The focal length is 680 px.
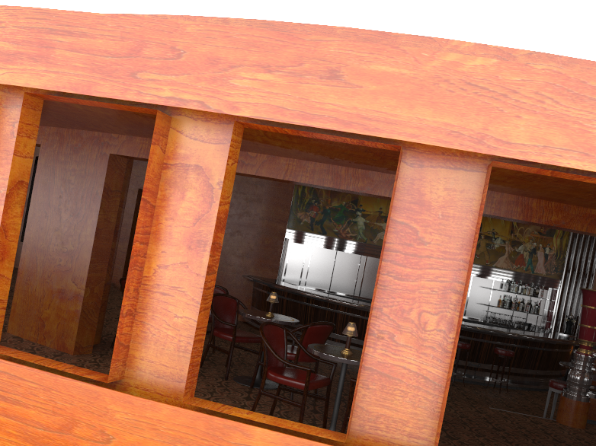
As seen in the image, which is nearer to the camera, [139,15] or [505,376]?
[139,15]

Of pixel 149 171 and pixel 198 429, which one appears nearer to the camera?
pixel 198 429

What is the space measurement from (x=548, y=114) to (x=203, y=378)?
469cm

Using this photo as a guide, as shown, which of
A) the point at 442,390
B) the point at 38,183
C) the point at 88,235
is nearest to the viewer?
the point at 442,390

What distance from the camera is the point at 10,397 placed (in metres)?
3.57

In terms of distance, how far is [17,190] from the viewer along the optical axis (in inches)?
151

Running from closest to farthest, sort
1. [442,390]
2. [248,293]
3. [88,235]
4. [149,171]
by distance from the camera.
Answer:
[442,390], [149,171], [88,235], [248,293]

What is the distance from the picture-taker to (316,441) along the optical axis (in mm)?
3144

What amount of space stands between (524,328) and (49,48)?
1333 centimetres

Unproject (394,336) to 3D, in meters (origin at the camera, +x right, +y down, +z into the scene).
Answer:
(0.48, 0.56, 3.32)

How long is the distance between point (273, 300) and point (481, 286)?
9470 mm

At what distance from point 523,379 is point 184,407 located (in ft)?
35.1

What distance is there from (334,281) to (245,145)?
9.90m

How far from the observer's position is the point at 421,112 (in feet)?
10.3

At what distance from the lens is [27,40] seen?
3.72m

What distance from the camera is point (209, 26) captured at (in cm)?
340

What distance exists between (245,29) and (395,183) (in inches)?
41.4

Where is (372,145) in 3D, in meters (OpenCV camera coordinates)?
(0.37, -0.38, 3.36)

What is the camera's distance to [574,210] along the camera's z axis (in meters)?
5.63

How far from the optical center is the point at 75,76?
11.8ft

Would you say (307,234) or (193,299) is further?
(307,234)

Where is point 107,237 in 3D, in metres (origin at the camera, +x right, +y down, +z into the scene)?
(-1.95, 0.15, 6.91)

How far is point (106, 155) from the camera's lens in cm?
680
